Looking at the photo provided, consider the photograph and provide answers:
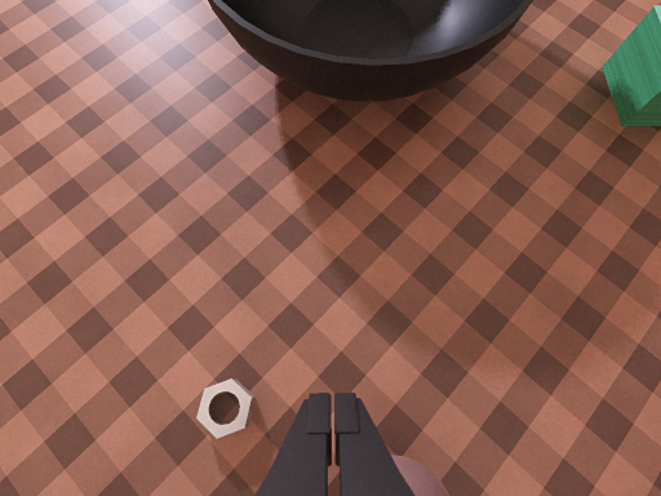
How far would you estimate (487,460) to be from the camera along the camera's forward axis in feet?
0.53

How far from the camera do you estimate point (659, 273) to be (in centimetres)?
18.9

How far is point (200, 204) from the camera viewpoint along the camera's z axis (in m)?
0.20

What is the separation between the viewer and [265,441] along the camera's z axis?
0.16 metres

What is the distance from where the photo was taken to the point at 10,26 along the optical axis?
0.770 feet

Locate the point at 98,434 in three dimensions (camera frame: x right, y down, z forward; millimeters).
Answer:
(-94, 76, 161)

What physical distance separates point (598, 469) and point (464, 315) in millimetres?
78

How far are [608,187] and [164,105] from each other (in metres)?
0.24

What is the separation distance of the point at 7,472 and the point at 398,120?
0.23 meters

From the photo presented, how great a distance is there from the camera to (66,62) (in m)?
0.23

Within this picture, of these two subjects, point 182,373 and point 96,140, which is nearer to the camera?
point 182,373

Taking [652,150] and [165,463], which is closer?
[165,463]

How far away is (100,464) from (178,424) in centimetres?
3.3

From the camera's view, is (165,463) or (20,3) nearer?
(165,463)

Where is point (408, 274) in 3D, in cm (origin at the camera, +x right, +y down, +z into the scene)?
(3.7, 1.2, 18.6)

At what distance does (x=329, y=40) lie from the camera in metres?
0.23

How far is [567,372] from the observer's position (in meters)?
0.17

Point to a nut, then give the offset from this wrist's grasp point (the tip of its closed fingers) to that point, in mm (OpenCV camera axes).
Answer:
[211, 402], offset (-48, 18, 52)
